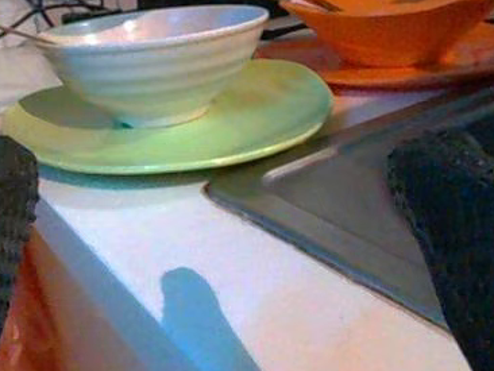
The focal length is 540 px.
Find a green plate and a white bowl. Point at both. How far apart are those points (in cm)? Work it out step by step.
Green plate: pixel (276, 103), depth ≈ 36.2 cm
White bowl: pixel (153, 68), depth ≈ 30.5 cm
Offset in the image plane ≈ 8.0 cm
Depth offset = 36.2 - 30.5 = 5.7 cm
Distance = sqrt(offset in the image plane^2 + depth offset^2) = sqrt(8.0^2 + 5.7^2) = 9.8 cm
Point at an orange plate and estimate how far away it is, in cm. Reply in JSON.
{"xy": [491, 51], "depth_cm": 42.8}
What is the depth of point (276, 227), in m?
0.230
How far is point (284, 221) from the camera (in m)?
0.233
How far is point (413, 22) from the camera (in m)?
0.393
